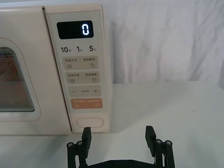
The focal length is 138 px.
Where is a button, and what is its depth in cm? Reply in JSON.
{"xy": [90, 122], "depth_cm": 28.0}
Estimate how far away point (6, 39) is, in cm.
21.0
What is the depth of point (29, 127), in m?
0.296
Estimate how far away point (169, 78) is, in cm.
60.7
